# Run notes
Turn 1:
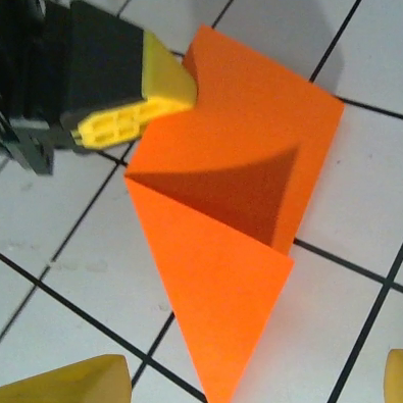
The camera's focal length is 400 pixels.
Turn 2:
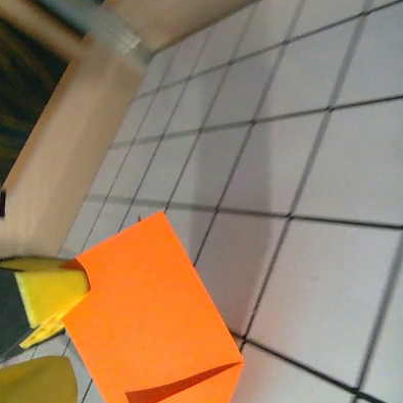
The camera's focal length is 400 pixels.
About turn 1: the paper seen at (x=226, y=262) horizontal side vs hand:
left
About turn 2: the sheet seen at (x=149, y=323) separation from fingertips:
6.5 in
